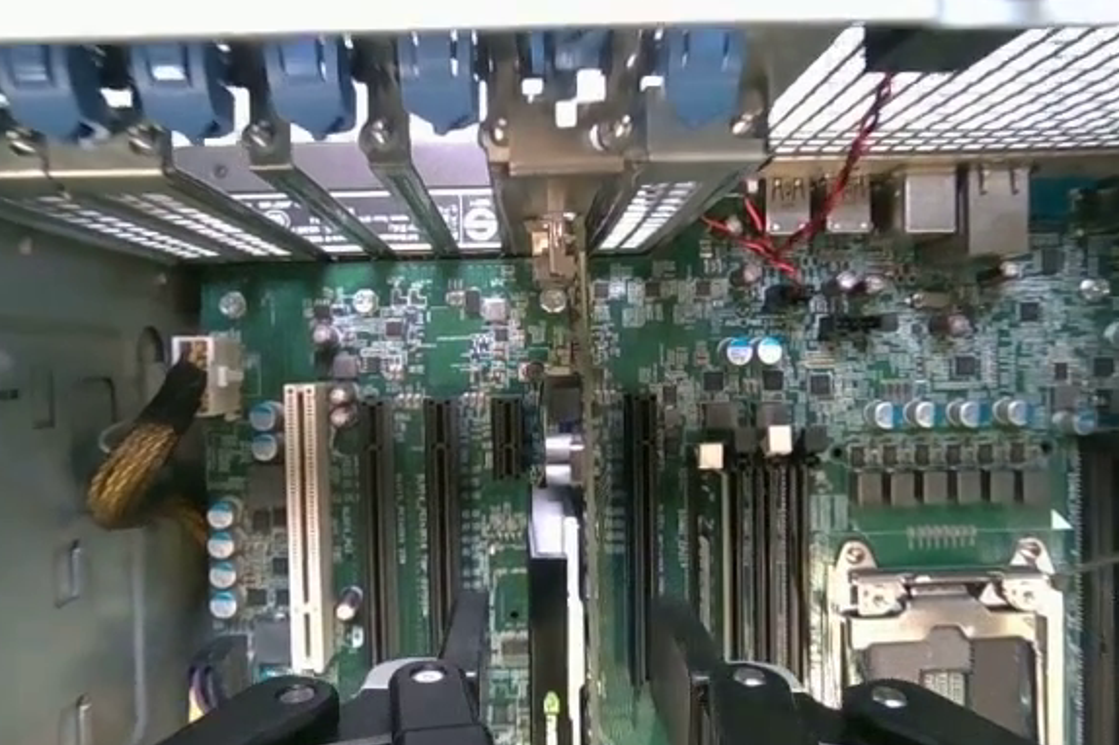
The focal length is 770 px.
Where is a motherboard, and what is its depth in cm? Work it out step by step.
Position in the image: (839, 439)
Opposite edges: (211, 569), (1093, 476)
Span in pixels = sqrt((1093 - 211)^2 + (569 - 476)^2) = 887 px
True span: about 27.4 cm
Distance = focal length * true span / span in pixels = 770 * 27.4 / 887 = 23.8 cm
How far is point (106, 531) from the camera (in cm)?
19.7
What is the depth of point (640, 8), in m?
0.088
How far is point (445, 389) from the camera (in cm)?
23.9
